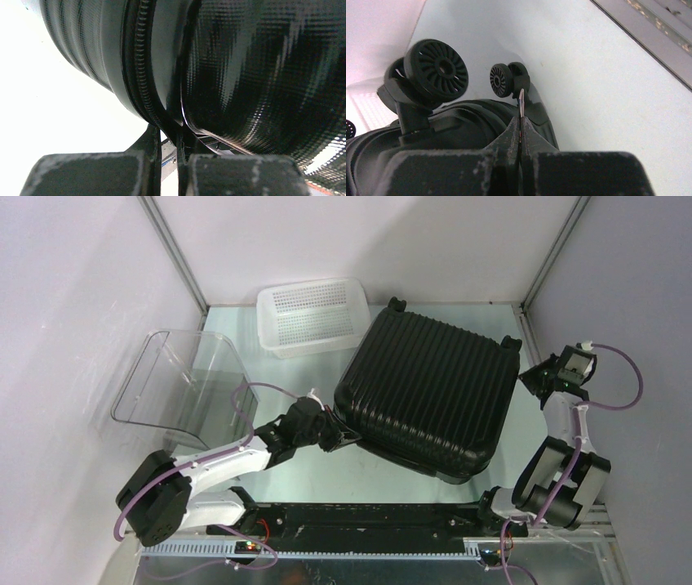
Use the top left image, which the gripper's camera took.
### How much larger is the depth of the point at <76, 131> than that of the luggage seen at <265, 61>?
The gap is 123 millimetres.

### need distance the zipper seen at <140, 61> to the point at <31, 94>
Close to 114 millimetres.

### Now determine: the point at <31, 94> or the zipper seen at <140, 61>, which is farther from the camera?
The more distant is the point at <31, 94>.

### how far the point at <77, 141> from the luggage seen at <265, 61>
Looks like 199 millimetres.

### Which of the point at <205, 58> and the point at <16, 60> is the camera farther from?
The point at <16, 60> is further.

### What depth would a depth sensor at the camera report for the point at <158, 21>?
Approximately 75 millimetres.

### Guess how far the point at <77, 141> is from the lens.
191 millimetres from the camera.

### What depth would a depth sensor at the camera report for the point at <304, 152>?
Estimated at 69 millimetres.

